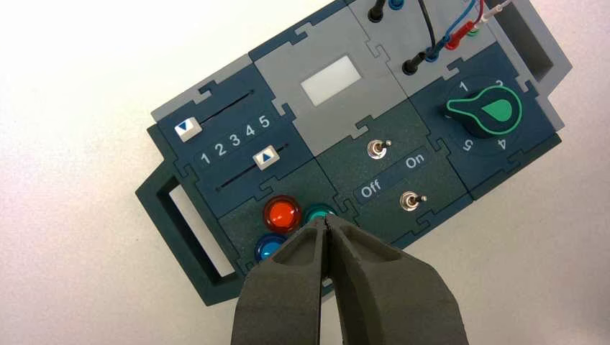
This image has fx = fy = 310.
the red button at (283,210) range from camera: 10.3 in
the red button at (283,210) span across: 1.2 in
